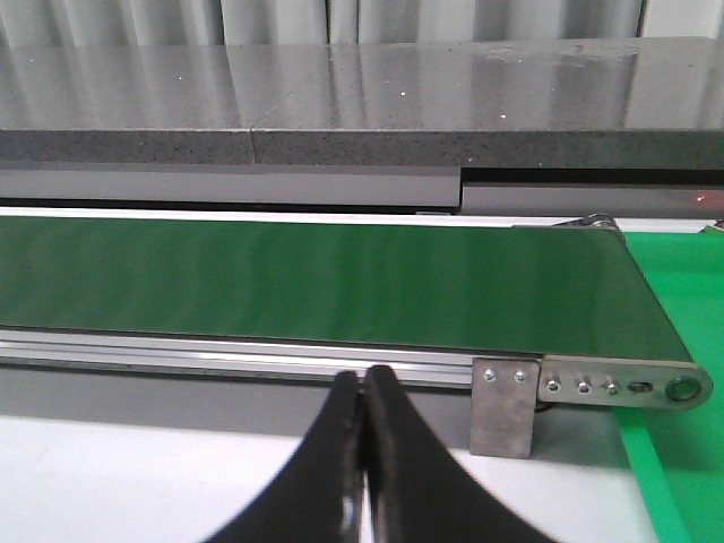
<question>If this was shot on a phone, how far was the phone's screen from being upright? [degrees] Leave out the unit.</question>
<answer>30</answer>
